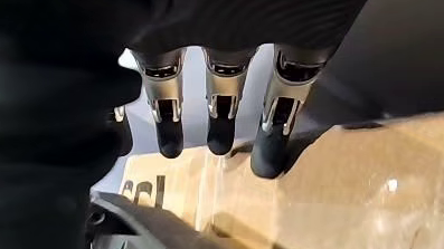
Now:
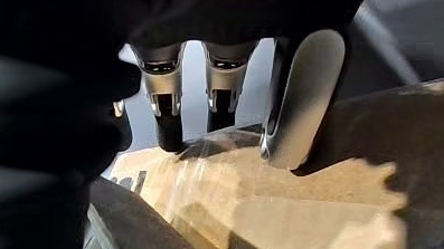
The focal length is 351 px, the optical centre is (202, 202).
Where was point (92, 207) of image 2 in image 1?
[162, 246]
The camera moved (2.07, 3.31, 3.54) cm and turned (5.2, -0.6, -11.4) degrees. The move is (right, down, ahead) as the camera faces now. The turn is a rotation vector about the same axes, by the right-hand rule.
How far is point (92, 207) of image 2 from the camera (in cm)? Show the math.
Same point in image 1: (162, 246)
Lens distortion: small
Corrected for the turn = (162, 246) rotated by (-5.2, 0.6, 11.4) degrees = (154, 270)
Shift in y = 270 - 207 = 63 px
Pixels from centre = 270 - 202 = 68 px
Depth = (focal length · move down - pixels from centre · move ahead) / shift = (351 · 3.31 - 68 · 3.54) / 63 = (1161.81 - 240.72) / 63 = 921.09 / 63 = 14.6 cm
